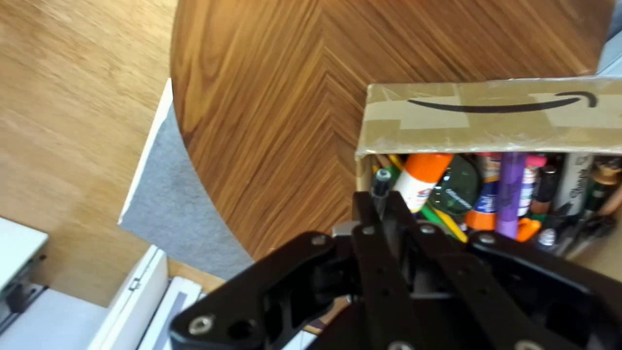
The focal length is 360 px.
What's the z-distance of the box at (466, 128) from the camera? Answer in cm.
23.9 cm
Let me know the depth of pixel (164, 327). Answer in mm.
1955 mm
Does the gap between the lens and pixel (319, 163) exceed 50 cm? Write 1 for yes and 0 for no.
0
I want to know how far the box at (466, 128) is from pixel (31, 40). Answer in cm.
166.3 cm
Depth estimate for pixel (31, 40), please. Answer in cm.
133.4 cm
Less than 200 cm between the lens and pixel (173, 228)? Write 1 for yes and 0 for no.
1
